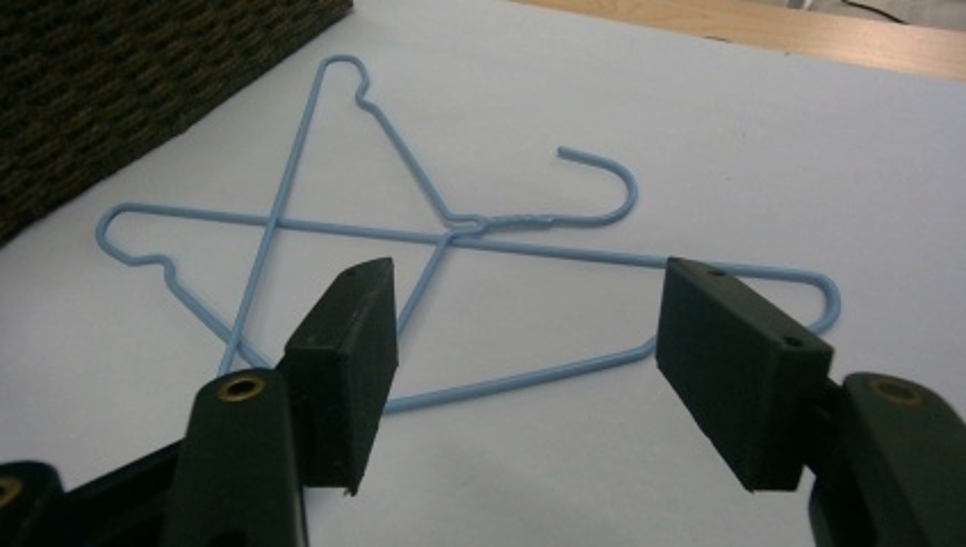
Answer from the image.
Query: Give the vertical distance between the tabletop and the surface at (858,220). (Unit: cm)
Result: 0.0 centimetres
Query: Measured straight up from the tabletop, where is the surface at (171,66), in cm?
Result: 3.9 centimetres
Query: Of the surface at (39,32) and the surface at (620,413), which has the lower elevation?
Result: the surface at (620,413)
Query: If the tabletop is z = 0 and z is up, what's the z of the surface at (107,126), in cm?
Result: 2.8 centimetres
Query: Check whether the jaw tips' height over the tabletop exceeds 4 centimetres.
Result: yes
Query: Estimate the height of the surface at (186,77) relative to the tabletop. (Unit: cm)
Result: 2.8 centimetres
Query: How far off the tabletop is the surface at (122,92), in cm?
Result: 4.1 centimetres
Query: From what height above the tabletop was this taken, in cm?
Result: 19.4 centimetres
